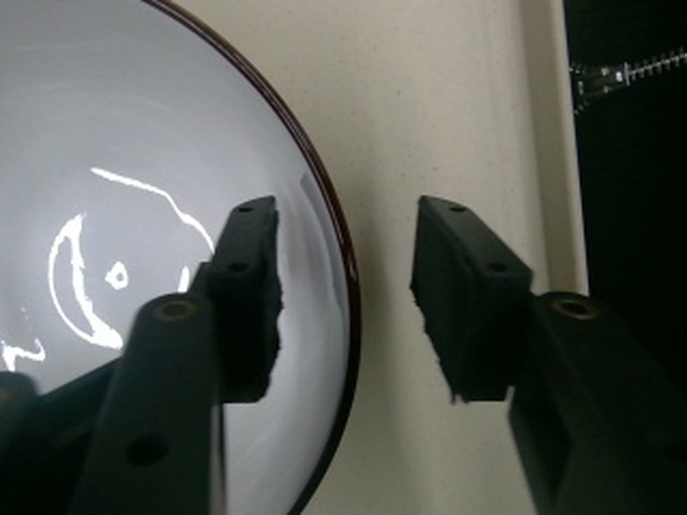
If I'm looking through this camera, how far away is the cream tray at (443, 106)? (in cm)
About 13.1 centimeters

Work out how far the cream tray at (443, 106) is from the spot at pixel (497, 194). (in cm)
About 2.9 centimeters

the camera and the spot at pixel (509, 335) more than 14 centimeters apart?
No

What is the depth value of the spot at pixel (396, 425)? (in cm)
About 14.4 centimeters

